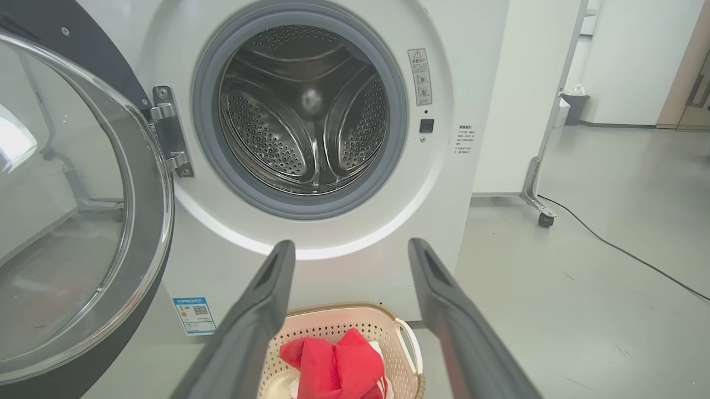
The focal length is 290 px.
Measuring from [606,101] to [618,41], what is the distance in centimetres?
44.9

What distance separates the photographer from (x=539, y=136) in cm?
114.7

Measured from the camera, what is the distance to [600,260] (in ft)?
3.059

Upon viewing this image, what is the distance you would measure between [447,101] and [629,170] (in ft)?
6.200

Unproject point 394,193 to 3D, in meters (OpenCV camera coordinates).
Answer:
(0.068, -0.010, 0.500)

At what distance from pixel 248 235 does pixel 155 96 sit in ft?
0.843

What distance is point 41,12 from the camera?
23.1cm

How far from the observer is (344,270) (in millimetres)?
580

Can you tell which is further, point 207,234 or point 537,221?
point 537,221

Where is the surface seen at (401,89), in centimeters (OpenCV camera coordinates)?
(6.7, -15.7, 42.6)

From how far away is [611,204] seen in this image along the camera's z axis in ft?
4.210

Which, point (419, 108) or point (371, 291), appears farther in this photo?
point (371, 291)

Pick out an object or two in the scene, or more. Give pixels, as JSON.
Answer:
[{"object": "door", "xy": [56, 214]}]

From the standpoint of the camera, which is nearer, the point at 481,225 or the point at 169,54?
the point at 169,54

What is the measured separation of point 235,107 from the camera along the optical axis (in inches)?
18.79

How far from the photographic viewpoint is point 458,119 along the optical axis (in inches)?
17.61

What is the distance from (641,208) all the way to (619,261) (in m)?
0.540

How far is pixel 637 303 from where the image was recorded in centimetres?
76.7
